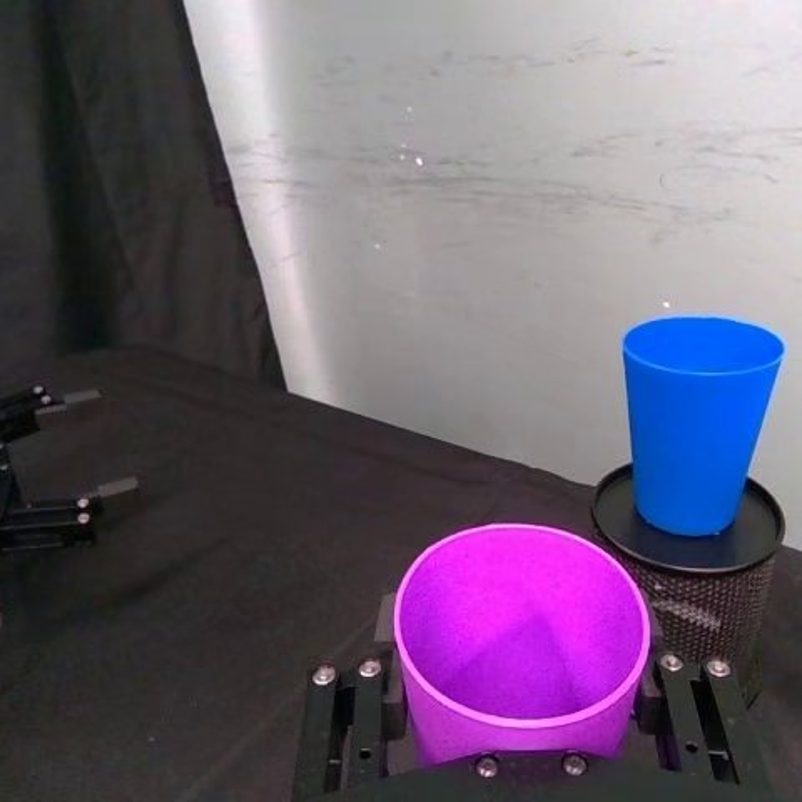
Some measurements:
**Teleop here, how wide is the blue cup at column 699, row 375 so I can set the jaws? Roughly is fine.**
Best guess: 0.05 m.

